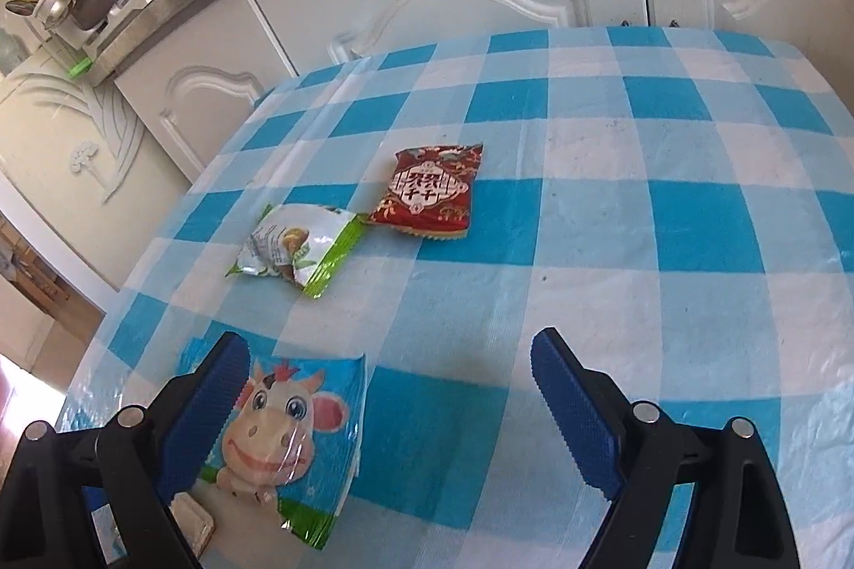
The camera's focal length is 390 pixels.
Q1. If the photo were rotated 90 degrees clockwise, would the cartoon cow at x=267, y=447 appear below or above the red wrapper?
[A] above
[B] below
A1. A

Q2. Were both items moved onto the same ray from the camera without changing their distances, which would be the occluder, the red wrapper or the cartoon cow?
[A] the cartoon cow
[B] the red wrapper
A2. A

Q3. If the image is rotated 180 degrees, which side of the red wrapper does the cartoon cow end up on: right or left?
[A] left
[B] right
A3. B

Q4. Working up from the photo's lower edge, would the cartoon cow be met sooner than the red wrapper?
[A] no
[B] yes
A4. B

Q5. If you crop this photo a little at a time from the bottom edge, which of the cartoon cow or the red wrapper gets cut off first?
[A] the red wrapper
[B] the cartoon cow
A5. B

